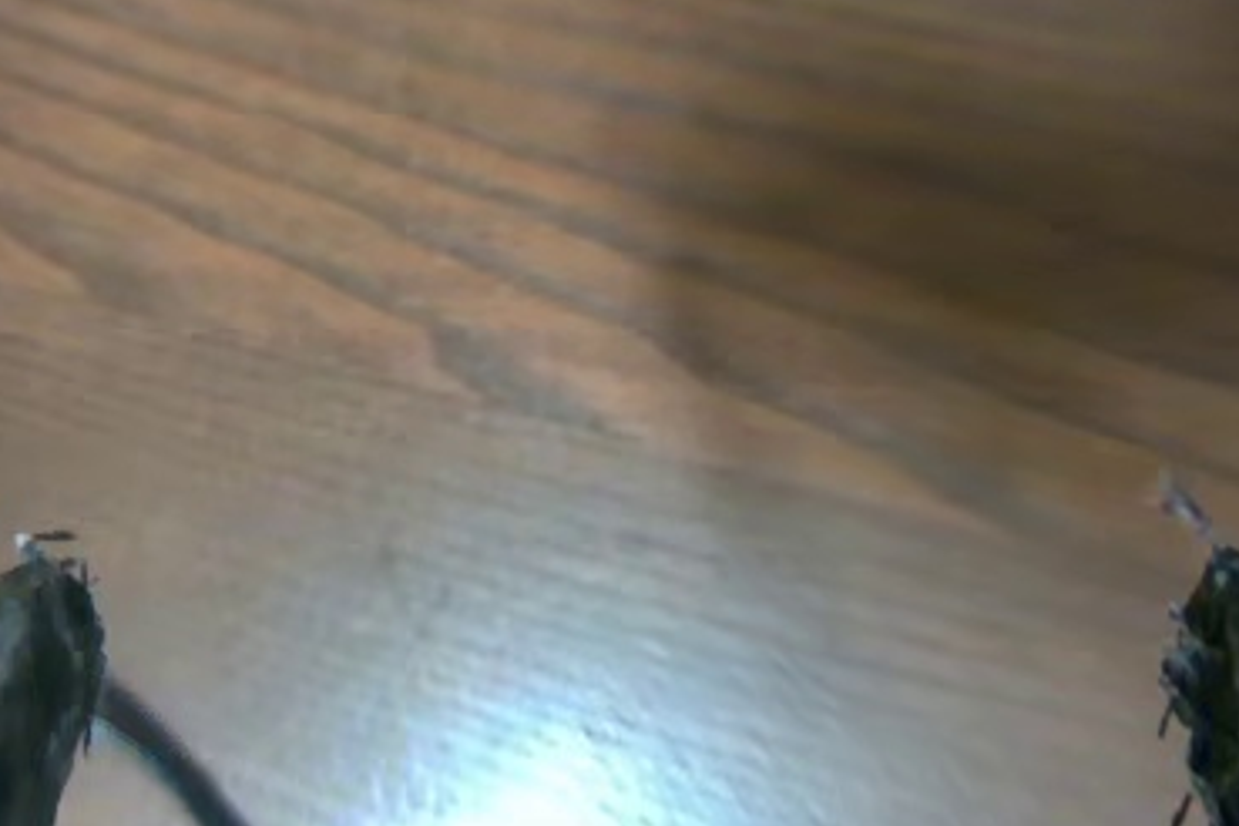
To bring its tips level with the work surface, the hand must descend 99 millimeters.
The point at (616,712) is 0 millimeters above the work surface.
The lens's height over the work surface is 196 millimeters.
